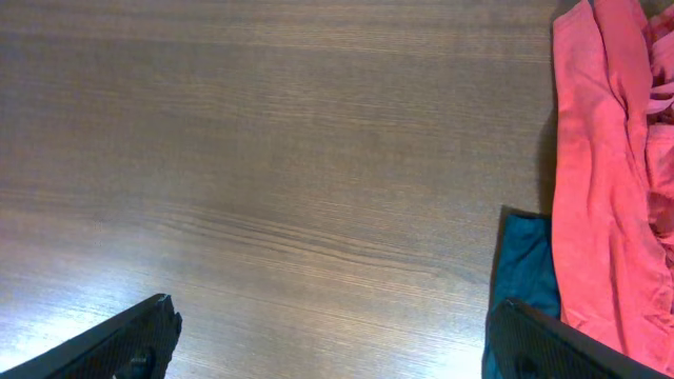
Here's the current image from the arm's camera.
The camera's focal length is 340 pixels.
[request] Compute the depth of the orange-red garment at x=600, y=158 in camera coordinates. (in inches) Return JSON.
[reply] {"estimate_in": 14.0}
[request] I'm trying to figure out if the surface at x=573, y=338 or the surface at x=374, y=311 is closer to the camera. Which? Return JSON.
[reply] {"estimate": "surface at x=573, y=338"}
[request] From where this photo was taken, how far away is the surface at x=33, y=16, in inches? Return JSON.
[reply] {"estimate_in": 21.1}
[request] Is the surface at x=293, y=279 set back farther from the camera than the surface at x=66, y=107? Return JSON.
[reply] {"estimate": false}
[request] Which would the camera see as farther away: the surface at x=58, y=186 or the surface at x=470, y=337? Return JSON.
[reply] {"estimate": "surface at x=58, y=186"}
